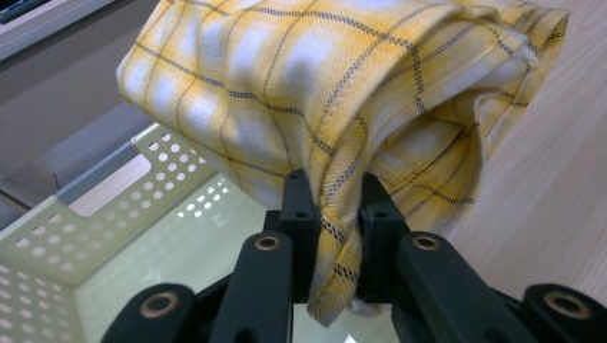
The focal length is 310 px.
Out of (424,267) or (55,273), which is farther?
(55,273)

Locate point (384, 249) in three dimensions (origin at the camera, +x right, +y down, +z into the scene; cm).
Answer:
(2.0, 1.9, 7.8)

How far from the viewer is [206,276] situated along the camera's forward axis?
0.270 m

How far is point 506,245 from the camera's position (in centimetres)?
21.7

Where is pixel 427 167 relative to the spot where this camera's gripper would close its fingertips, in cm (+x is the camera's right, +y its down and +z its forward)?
(3.4, -0.9, -0.5)

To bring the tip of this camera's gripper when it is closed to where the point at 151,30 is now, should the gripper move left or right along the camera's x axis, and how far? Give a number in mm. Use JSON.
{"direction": "left", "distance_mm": 94}

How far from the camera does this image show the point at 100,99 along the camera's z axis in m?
1.403

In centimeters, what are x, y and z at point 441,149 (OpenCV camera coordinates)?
(4.9, -0.8, 11.0)

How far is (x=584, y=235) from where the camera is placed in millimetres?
207

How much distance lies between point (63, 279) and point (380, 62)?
0.359m

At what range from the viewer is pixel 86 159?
1876 millimetres

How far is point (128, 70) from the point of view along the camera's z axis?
175 millimetres

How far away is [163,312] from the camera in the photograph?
2.07 inches

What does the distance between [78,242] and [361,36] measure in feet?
1.088

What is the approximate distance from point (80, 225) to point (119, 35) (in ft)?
4.419

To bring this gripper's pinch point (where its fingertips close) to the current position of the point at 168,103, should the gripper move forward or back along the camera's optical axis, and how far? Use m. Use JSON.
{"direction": "forward", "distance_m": 0.044}

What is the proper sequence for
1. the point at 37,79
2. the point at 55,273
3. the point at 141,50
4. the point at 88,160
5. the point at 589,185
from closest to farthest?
the point at 141,50 < the point at 589,185 < the point at 55,273 < the point at 37,79 < the point at 88,160

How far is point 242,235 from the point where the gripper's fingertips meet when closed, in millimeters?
194

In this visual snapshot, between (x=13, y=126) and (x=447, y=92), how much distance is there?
1674 mm

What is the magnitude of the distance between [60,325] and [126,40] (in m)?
1.430

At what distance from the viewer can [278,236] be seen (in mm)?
73

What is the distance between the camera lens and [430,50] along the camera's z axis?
78mm

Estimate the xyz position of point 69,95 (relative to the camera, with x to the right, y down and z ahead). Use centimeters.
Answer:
(-99.6, -32.8, 131.0)

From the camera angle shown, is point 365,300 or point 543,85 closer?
point 365,300

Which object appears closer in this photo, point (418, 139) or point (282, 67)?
point (282, 67)

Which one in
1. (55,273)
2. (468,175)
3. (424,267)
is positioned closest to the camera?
(424,267)

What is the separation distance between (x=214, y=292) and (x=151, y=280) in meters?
0.261
